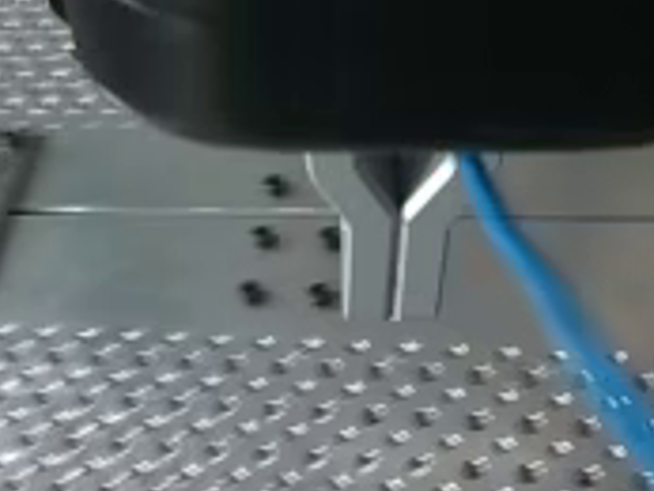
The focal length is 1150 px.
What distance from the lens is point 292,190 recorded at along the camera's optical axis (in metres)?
0.520

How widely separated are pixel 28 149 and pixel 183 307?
13.6cm

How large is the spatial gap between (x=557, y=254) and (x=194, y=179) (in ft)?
0.565

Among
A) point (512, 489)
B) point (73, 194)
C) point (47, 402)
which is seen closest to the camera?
point (512, 489)

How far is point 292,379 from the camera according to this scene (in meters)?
0.460

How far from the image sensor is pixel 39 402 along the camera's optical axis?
0.479m

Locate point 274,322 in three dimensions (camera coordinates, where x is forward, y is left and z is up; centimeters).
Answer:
(47.8, 2.2, -3.2)

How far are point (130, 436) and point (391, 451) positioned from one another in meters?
0.105

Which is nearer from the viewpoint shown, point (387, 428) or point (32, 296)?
point (387, 428)

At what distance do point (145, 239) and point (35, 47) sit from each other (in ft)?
0.527

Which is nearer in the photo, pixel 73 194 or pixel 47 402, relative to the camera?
pixel 47 402

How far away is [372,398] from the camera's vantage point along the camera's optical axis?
1.468ft

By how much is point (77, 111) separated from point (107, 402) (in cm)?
17.6

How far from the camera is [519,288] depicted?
46.7cm

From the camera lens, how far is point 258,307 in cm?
48.4

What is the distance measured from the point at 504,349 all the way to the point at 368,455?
0.225 feet

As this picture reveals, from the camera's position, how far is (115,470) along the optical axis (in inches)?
17.68

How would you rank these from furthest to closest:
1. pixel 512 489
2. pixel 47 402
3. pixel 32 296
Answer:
pixel 32 296, pixel 47 402, pixel 512 489

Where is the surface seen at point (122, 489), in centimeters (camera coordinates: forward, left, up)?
(44.3, 7.9, -9.4)

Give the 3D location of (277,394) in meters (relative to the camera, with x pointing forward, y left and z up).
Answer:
(0.457, 0.020, -0.059)

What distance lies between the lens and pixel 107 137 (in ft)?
1.846

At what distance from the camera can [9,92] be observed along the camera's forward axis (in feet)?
1.956
